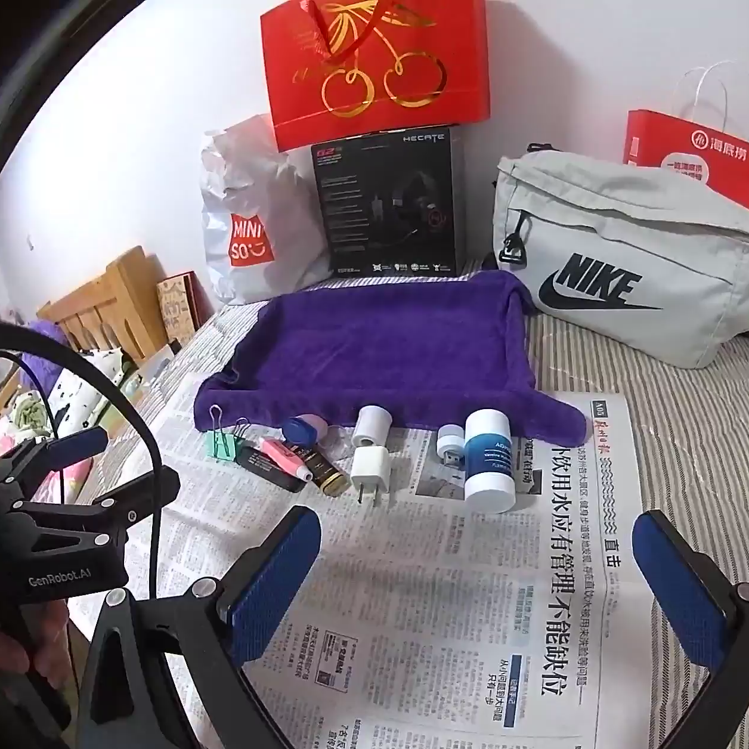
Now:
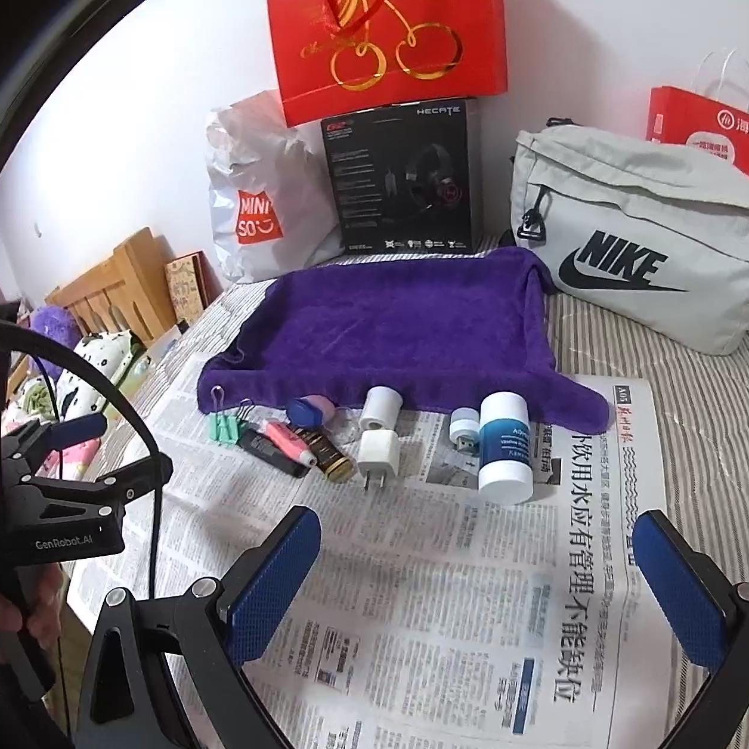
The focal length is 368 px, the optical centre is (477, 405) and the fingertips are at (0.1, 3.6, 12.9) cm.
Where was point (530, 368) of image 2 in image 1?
[511, 388]
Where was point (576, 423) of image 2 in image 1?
[555, 437]
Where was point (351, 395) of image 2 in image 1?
[343, 414]
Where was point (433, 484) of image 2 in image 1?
[422, 496]
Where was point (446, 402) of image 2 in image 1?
[433, 420]
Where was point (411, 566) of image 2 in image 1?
[403, 571]
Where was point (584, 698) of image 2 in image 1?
[570, 691]
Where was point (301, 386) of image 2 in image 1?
[294, 406]
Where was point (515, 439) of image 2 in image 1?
[498, 452]
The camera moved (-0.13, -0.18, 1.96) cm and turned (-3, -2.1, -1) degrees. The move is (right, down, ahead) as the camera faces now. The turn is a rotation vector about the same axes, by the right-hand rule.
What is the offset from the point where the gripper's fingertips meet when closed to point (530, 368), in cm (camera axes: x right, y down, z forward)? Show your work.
Match in image 1: (511, 388)
Lens distortion: small
Without the rotation = (511, 388) rotated by (3, 2.1, 1) degrees = (525, 369)
Parallax in x = 525 - 530 = -5 px, too small to triangulate
Estimated depth ≈ 28.0 cm
Right of the camera = (x - centre x) * depth / focal length = (530 - 477) * 28.0 / 368 = 4.0 cm
Down from the camera = (y - centre y) * depth / focal length = (368 - 405) * 28.0 / 368 = -2.8 cm
Offset = (right, down, depth) - fingertips = (4.0, -2.8, 28.0) - (0.1, 3.6, 12.9) = (3.9, -6.4, 15.1) cm
If I closed now, would that point be between the fingertips? no
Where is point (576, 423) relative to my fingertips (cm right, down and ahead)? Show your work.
Match in image 1: (555, 437)
Lens distortion: small
Without the rotation = (555, 437) rotated by (3, 2.1, 1) degrees = (569, 419)
Parallax in x = 569 - 576 = -7 px, too small to triangulate
Estimated depth ≈ 27.8 cm
Right of the camera ≈ 7.7 cm
Down from the camera ≈ 1.4 cm
Offset = (right, down, depth) - fingertips = (7.7, 1.4, 27.8) - (0.1, 3.6, 12.9) = (7.6, -2.2, 14.9) cm
If I closed now, would that point be between the fingertips? no
